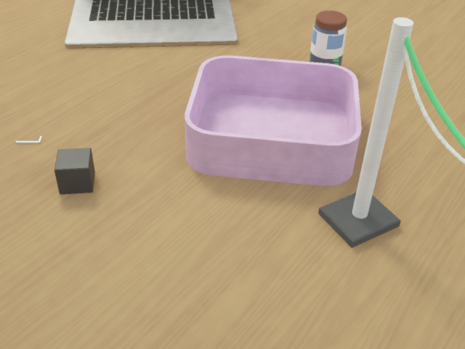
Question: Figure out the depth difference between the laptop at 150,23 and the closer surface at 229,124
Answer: 0.252 metres

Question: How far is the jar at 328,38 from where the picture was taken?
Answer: 1.068 metres

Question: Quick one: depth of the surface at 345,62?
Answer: 1.157 metres

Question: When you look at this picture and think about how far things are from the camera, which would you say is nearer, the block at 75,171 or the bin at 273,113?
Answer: the block

